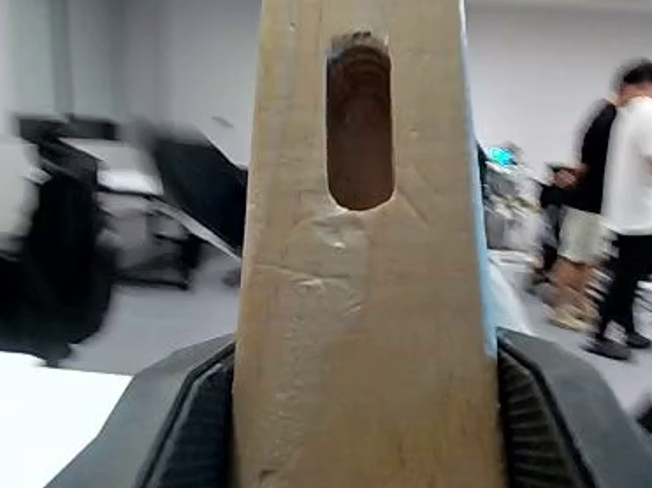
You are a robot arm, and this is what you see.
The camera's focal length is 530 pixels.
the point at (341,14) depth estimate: 0.10 metres
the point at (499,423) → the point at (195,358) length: 0.05 metres
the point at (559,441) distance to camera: 0.06 metres
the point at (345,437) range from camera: 0.07 metres
